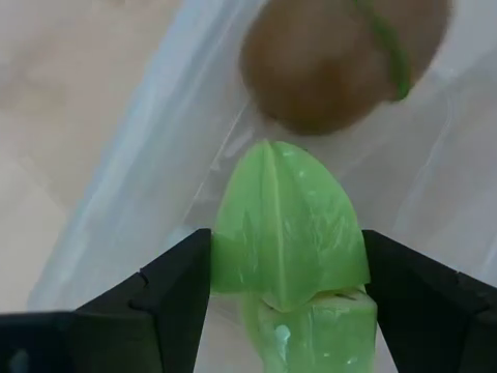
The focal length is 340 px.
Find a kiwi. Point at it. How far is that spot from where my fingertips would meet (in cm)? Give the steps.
Where the fingertips would meet: at (291, 248), depth ≈ 11.0 cm
Kiwi: at (339, 53), depth ≈ 9.4 cm
Ahead = object depth − fingertip depth = 9.4 − 11.0 = -1.6 cm
Right of the fingertips ≈ 1.2 cm
Down from the fingertips ≈ -5.8 cm
Straight-line distance = √(ahead² + right² + down²) = √((-1.6)² + 1.2² + (-5.8)²) = 6.1 cm
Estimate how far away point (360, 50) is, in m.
0.094
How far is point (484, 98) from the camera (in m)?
0.148
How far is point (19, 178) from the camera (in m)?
0.131
